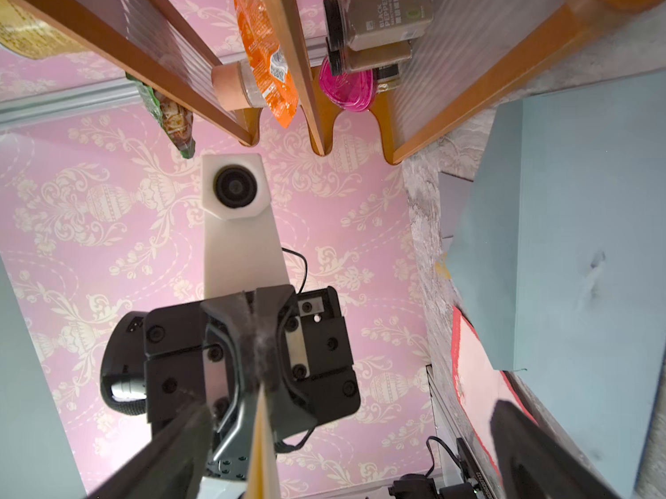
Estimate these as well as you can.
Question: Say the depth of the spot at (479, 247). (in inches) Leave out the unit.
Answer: 9.3

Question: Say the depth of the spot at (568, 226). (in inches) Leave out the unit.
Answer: 7.3

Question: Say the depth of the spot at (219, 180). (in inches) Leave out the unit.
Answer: 6.5

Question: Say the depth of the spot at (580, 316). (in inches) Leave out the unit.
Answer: 7.4

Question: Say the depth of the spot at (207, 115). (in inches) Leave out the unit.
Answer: 15.3

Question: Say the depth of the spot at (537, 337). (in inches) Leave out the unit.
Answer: 9.5

